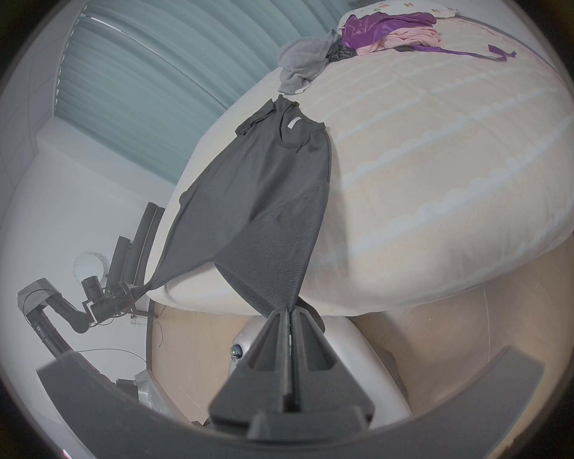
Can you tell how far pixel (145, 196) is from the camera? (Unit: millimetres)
1829 millimetres
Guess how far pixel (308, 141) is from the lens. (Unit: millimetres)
230 millimetres
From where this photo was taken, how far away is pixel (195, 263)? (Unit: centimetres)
29.8 centimetres
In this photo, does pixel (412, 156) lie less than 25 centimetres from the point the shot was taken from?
yes
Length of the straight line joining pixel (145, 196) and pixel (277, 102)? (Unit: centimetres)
255.5 centimetres
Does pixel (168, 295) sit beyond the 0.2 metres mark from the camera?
yes
